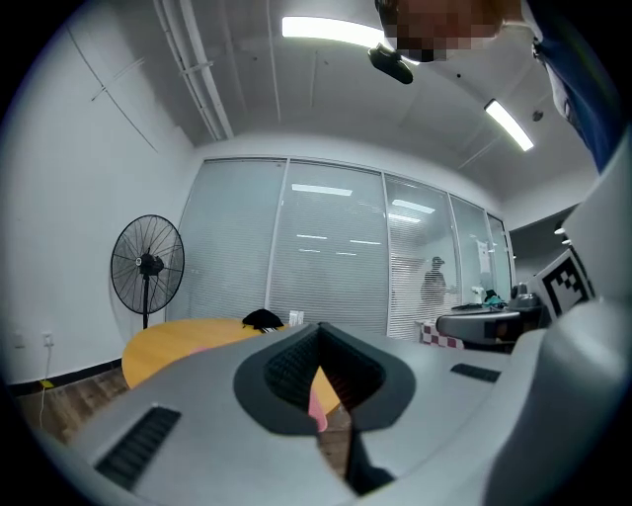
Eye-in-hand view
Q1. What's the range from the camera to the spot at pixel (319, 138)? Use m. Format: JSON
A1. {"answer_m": 1.51}

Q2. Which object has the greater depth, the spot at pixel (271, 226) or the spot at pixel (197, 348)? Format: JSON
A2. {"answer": "spot at pixel (271, 226)"}

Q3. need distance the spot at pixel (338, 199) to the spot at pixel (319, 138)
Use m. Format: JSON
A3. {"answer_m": 0.86}

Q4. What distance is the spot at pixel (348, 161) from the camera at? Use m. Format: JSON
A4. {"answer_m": 1.48}

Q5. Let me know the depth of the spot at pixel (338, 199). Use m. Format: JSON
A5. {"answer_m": 1.39}

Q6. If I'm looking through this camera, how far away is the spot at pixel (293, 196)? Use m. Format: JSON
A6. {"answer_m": 1.35}

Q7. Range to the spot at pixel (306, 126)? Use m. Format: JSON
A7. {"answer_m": 1.54}

